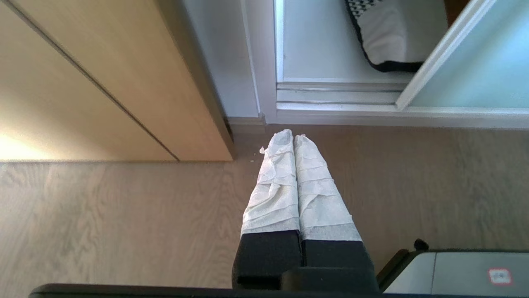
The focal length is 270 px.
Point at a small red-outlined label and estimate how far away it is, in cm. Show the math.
Location: (500, 277)
Edge pixels: (489, 276), (511, 276)
Size in the image = 511 - 489 = 22 px
Physical size ≈ 3.4 cm
Depth = focal length × physical size / size in the image = 270 × 3.4 / 22 = 41.7 cm
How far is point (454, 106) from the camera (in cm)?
72.3
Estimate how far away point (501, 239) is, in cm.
68.5
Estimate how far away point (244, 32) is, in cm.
47.7
